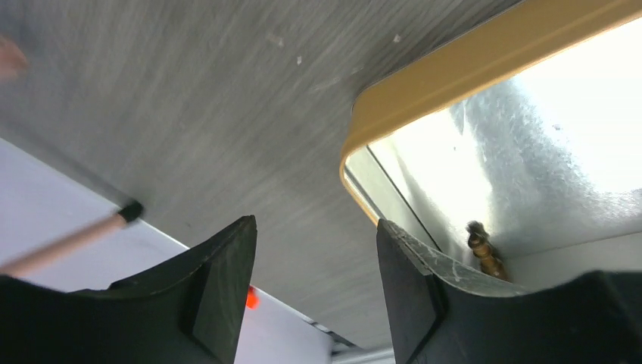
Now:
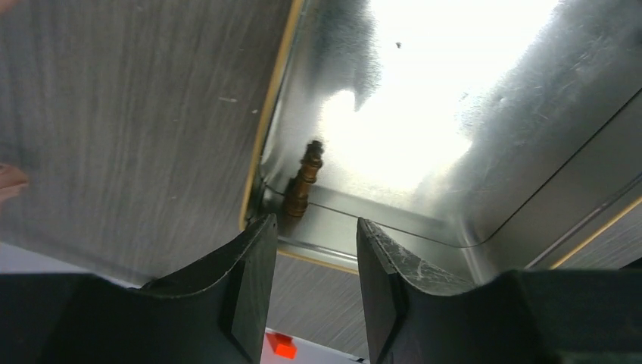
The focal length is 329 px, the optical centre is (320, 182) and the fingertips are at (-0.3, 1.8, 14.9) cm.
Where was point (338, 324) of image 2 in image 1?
[309, 288]
